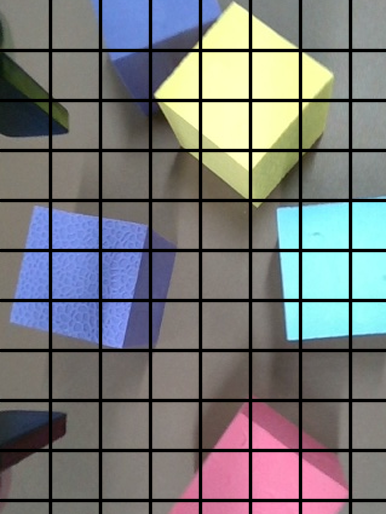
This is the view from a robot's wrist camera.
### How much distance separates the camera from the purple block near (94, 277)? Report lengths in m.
0.229

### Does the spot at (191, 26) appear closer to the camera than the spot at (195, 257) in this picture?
yep

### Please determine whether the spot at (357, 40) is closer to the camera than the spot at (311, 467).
nope

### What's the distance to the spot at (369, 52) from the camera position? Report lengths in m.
0.281

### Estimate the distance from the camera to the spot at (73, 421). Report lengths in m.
0.281

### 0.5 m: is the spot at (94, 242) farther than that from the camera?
nope

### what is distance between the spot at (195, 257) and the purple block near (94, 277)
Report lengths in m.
0.073

